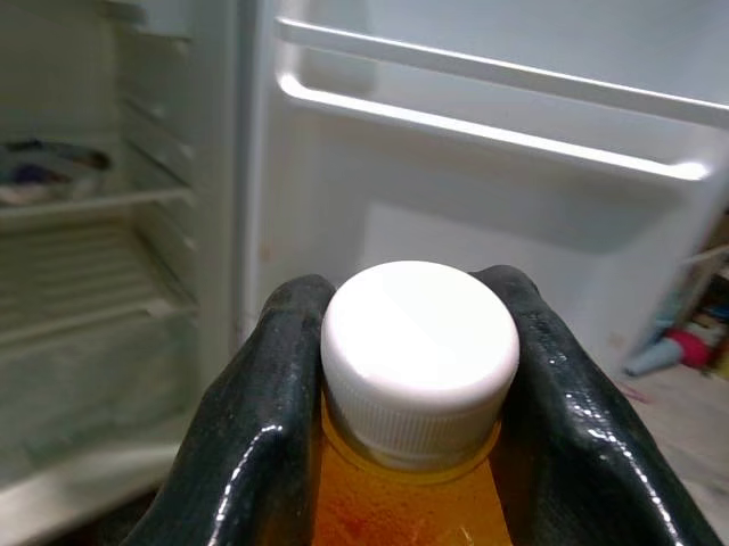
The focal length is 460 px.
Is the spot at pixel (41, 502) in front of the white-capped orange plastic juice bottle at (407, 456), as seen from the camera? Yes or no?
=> no
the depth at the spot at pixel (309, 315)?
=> 74 millimetres
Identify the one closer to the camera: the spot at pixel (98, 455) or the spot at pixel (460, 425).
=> the spot at pixel (460, 425)
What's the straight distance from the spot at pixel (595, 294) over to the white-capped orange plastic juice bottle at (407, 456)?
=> 410 millimetres
